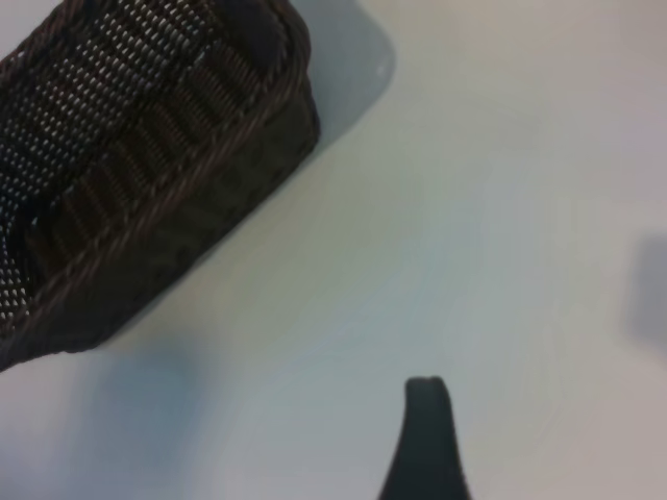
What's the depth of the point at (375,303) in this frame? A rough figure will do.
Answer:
14 inches
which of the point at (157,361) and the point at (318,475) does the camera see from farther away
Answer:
the point at (157,361)
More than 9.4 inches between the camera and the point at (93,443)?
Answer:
yes
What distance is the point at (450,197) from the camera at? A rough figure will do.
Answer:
14 inches
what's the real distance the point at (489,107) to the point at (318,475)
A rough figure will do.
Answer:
11 inches
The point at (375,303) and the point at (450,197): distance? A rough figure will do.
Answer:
4 inches
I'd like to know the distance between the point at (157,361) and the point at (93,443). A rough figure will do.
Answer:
3 inches
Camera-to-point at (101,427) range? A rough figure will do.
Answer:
16 inches
